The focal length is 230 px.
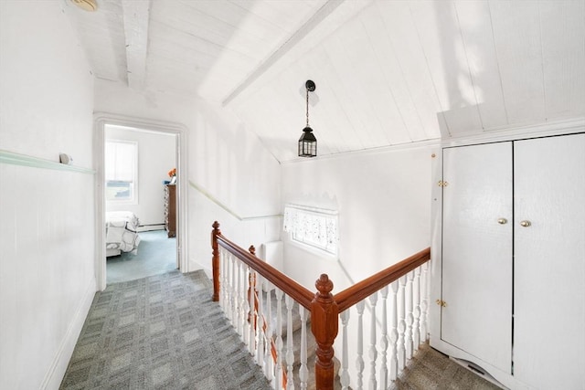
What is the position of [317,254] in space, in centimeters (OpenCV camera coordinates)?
(38, 90, 347)

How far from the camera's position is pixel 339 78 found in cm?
205

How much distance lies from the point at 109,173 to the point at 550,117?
745 cm

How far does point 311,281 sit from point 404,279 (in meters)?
2.12

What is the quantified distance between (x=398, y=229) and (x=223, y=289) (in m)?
1.88

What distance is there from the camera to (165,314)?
7.30 ft

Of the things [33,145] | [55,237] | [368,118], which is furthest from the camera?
[368,118]

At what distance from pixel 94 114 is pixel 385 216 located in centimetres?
350

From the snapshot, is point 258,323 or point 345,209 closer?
point 258,323

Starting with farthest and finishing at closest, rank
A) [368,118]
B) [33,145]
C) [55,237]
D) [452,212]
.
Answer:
1. [368,118]
2. [452,212]
3. [55,237]
4. [33,145]

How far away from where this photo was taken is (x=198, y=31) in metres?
1.87

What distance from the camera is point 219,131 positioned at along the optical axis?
348 cm

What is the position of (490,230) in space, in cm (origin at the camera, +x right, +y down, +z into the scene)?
(142, 26, 165)

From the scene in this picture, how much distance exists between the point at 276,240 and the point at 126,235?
8.17 ft

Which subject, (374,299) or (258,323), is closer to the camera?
(374,299)

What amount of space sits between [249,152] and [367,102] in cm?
219

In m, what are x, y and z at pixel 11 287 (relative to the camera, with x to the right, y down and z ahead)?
(-1.20, 0.39, 0.98)

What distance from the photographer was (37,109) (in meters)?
1.28

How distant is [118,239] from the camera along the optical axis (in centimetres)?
371

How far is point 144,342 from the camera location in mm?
1849

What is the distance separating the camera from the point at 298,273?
12.8ft

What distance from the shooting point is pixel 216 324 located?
2.11 m

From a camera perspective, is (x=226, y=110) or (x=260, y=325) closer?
(x=260, y=325)
